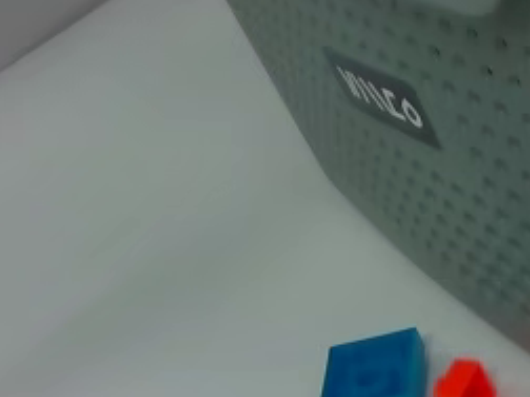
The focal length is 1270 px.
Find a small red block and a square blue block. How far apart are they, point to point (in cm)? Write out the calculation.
Small red block: at (463, 393), depth ≈ 38.1 cm
Square blue block: at (375, 374), depth ≈ 41.0 cm
Offset across the image ≈ 2.5 cm
Depth offset = 41.0 - 38.1 = 2.9 cm
Distance = √(offset across the image² + depth offset²) = √(2.5² + 2.9²) = 3.8 cm
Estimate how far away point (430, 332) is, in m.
0.428
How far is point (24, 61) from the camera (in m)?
0.754
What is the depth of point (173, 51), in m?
0.678
